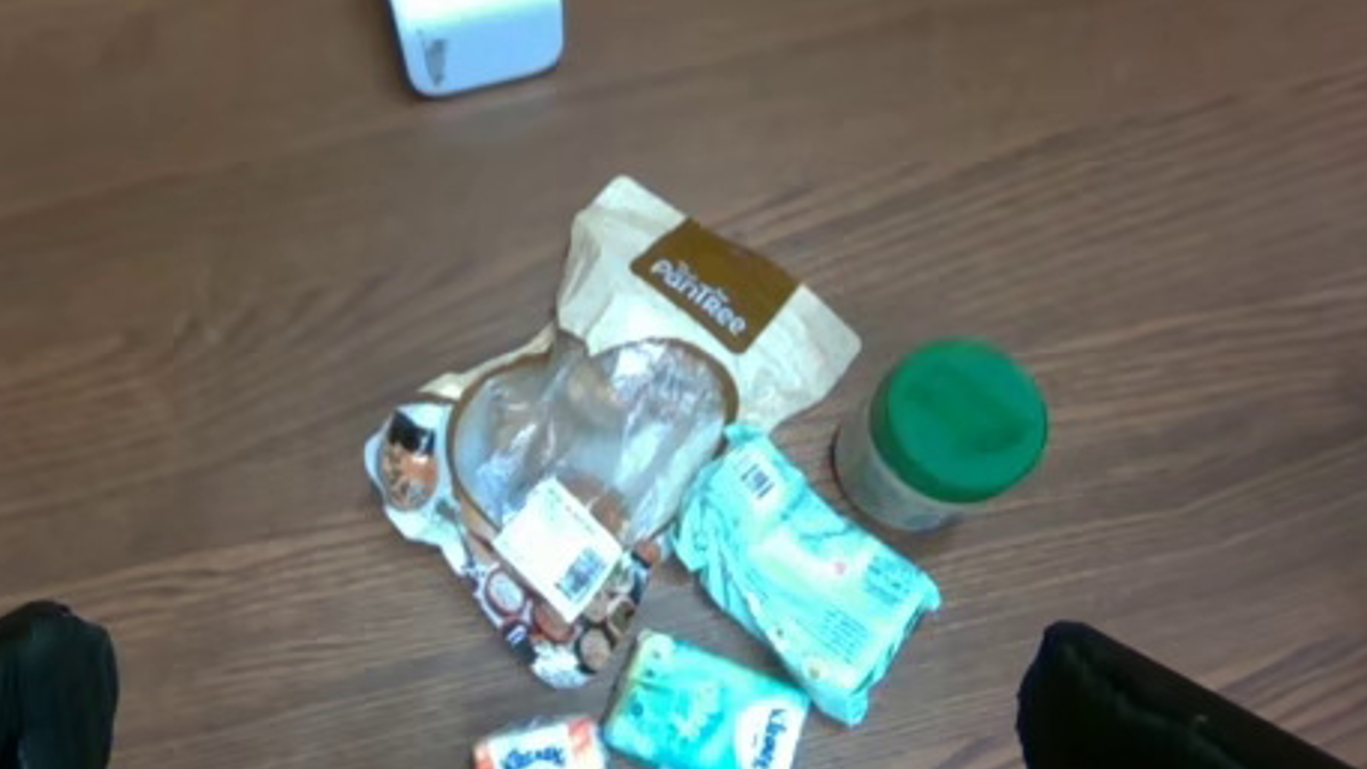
Input: Which side of the photo, top or bottom, should a crop start from so that the teal packet located at 800,573 disappears before the green-lidded jar?
Output: bottom
Input: Printing this photo line by line beginning at the top, would the green-lidded jar start printing later than the teal packet located at 800,573?
Output: no
Input: Should a planner that only sees the left half of the picture be able to grasp the green-lidded jar?
Output: no
